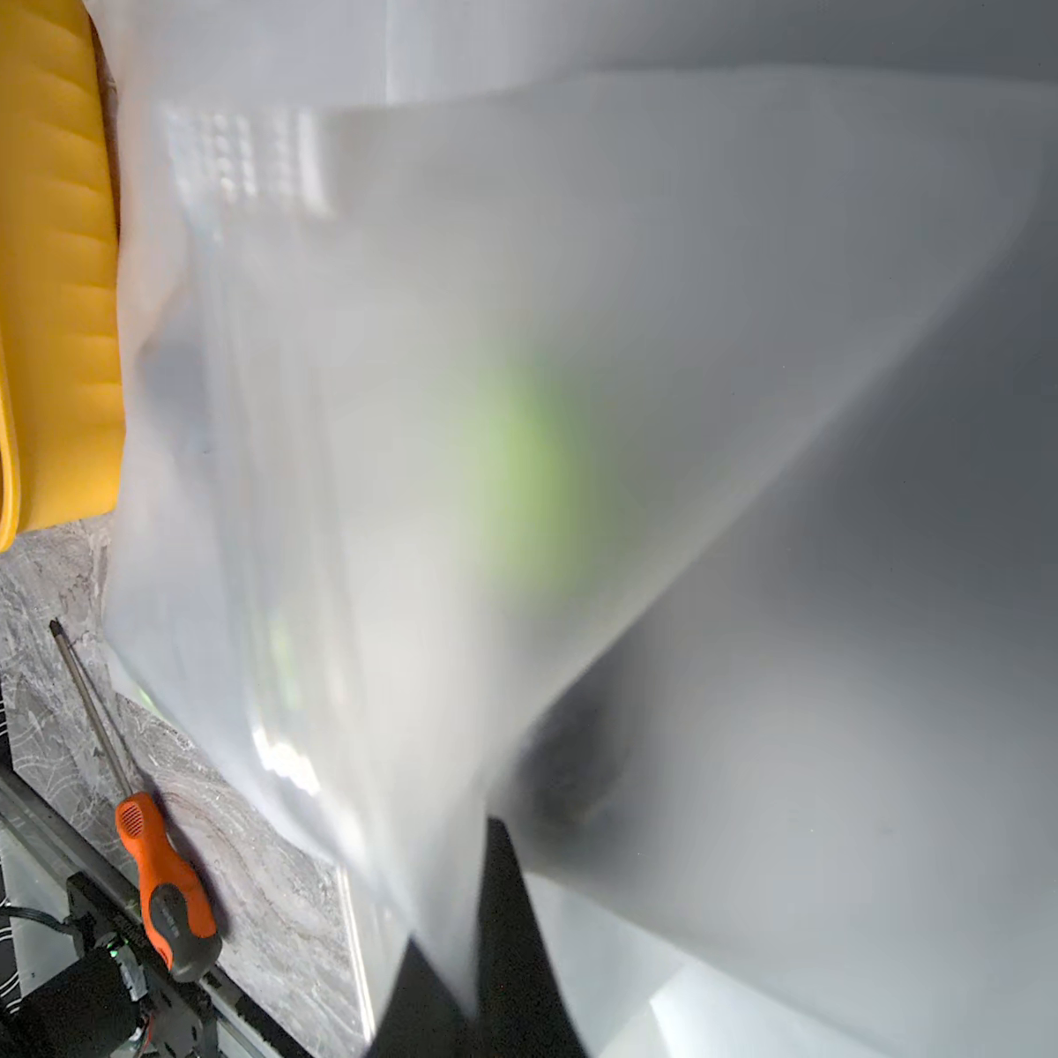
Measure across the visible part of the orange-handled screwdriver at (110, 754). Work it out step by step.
True span ≈ 25.5 cm
Endpoints: (54, 620), (201, 974)
Apparent span = sqrt((201 - 54)^2 + (974 - 620)^2) = 383 px
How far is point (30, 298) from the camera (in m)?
0.269
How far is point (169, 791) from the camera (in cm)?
37.8
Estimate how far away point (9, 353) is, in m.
0.265
